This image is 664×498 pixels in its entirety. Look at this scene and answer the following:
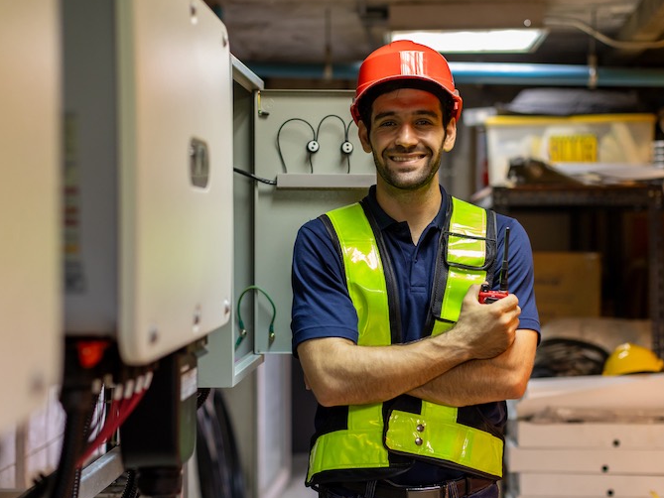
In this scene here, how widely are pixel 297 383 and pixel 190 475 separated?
1622 mm

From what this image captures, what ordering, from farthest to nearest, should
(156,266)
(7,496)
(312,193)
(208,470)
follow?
(208,470), (312,193), (7,496), (156,266)

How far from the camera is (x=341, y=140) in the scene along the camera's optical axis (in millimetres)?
1956

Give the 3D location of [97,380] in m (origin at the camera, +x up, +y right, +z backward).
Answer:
(-0.15, -0.26, -0.87)

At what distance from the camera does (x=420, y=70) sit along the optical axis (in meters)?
1.70

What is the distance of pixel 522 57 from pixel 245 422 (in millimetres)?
2534

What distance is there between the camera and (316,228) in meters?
1.73

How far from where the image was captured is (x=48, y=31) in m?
0.67

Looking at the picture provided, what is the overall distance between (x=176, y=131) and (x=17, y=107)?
27cm

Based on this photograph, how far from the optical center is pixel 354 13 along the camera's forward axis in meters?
3.52

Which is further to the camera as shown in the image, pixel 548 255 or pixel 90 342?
pixel 548 255

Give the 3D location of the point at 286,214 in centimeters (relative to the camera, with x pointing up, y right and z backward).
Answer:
(9, -11, -194)

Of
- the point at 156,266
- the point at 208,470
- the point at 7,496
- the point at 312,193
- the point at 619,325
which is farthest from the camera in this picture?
the point at 208,470

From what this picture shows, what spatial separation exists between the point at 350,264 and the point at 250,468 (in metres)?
2.89

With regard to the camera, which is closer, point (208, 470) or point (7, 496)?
point (7, 496)

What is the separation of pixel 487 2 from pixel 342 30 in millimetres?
821

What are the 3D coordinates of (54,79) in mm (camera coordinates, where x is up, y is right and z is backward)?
(147, -242, -674)

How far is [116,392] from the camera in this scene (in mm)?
904

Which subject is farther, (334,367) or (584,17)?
(584,17)

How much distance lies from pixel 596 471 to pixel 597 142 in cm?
147

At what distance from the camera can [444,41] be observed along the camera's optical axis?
11.6 feet

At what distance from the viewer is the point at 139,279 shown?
0.76 metres

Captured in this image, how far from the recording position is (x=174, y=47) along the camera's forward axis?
88 cm
